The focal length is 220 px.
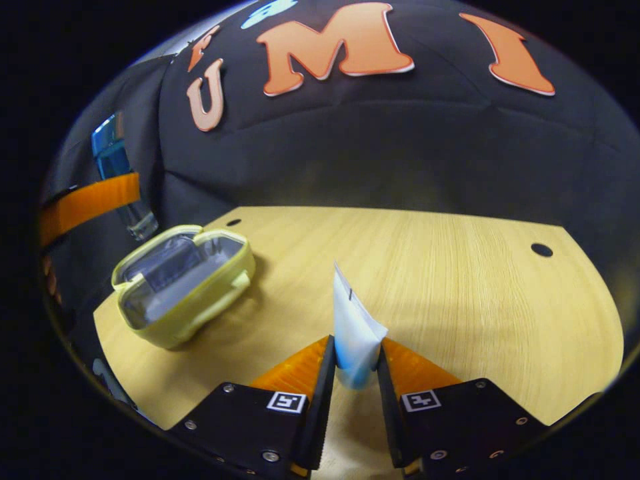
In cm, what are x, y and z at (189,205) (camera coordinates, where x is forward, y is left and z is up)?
(90.6, 65.4, 19.6)

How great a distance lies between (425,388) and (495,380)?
18.3 centimetres

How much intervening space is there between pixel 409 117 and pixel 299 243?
1.293ft

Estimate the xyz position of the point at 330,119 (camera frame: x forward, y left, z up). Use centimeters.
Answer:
(42.2, -1.2, 31.2)

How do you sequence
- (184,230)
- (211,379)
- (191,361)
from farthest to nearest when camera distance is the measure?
(184,230) → (191,361) → (211,379)

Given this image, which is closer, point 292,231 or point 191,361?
point 191,361

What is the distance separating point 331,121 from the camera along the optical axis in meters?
0.423

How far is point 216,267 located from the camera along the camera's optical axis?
44.4cm

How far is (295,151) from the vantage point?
526 millimetres

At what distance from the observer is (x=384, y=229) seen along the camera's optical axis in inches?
18.41

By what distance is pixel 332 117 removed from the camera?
1.363 feet

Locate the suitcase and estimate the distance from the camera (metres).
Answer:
(182, 287), 0.376 metres

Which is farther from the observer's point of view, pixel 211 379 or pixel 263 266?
pixel 263 266

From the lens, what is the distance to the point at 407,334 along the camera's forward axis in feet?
0.744

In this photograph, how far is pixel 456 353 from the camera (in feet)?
0.592

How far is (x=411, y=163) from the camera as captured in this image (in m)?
0.420

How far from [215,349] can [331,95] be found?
0.581m

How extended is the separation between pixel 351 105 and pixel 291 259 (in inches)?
15.58

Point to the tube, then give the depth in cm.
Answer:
(354,333), 11.4 cm
